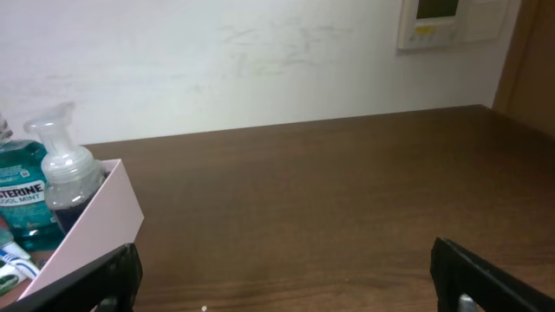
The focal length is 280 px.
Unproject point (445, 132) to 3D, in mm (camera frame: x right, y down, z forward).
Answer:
(331, -45, 545)

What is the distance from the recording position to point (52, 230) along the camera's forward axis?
12.58 inches

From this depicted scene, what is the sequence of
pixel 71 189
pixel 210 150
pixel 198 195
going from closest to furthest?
pixel 71 189
pixel 198 195
pixel 210 150

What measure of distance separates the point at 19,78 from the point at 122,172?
39.5 cm

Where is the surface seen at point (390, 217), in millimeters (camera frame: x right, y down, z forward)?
(143, 78, 348)

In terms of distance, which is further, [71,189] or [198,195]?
[198,195]

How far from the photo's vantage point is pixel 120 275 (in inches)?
3.26

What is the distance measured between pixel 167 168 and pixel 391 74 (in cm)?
49.2

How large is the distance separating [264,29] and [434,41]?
345 mm

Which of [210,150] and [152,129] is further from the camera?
[152,129]

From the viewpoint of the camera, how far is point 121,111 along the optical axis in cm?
57.9

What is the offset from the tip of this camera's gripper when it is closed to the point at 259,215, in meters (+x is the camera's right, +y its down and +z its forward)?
(-0.020, 0.044, 0.275)

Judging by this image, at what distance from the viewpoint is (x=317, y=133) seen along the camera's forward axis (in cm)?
57.4

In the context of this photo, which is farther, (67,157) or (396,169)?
(396,169)

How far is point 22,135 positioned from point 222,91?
42.9 cm

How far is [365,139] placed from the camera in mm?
541

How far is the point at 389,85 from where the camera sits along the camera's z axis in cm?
61.3

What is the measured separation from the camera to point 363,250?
308 mm

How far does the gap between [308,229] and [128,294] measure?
27.2 cm

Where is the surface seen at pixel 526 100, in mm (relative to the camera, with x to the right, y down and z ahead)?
(523, -113, 579)

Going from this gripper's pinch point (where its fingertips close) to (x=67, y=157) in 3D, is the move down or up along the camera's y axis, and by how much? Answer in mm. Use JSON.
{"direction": "up", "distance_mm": 33}

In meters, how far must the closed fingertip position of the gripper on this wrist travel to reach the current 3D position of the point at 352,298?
0.204

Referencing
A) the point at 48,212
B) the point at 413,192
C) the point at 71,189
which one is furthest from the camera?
the point at 413,192

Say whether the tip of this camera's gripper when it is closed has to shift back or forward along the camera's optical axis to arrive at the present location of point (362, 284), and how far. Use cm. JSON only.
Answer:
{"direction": "forward", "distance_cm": 17.6}

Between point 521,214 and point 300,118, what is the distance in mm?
409

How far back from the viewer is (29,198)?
0.298 m

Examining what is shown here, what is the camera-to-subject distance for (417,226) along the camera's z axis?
332 mm
